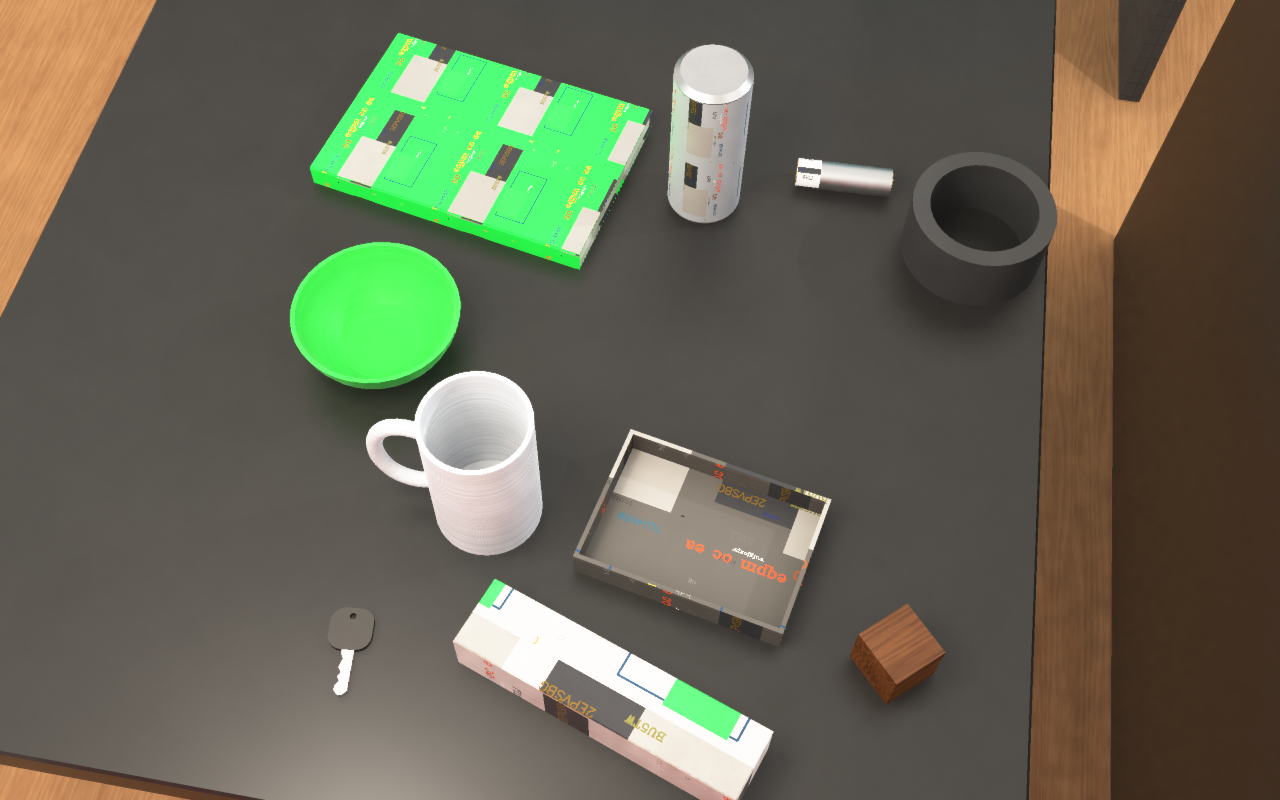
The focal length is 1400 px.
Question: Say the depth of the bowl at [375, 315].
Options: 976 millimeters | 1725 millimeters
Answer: 976 millimeters

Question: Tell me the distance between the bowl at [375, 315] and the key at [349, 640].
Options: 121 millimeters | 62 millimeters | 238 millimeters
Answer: 238 millimeters

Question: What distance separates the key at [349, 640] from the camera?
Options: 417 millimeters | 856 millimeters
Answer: 856 millimeters

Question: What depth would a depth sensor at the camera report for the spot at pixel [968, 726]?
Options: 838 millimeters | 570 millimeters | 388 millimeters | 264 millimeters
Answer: 838 millimeters

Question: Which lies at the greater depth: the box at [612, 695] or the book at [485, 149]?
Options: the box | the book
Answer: the book

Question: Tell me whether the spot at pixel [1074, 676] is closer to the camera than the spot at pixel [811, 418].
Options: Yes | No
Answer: No

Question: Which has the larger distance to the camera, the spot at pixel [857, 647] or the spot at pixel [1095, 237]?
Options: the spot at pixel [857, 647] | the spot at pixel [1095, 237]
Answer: the spot at pixel [1095, 237]

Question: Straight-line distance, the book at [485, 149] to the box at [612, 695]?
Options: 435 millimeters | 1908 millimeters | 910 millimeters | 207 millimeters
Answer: 435 millimeters

